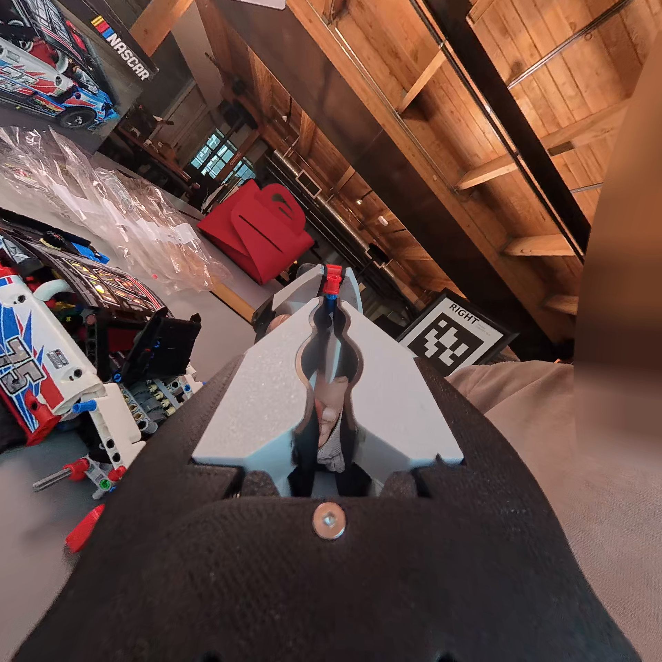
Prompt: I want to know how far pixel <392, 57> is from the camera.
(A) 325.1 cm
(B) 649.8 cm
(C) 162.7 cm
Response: A

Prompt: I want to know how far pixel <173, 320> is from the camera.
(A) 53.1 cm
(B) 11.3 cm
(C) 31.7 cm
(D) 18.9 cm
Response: D

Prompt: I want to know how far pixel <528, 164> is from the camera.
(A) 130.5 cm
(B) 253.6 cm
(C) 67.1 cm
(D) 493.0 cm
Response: B

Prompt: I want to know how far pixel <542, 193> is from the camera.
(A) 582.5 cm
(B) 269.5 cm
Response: B

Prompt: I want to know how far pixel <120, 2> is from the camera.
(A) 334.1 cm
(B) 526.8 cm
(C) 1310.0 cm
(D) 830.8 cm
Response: A

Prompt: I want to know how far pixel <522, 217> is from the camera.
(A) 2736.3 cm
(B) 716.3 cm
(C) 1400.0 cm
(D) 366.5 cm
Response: D

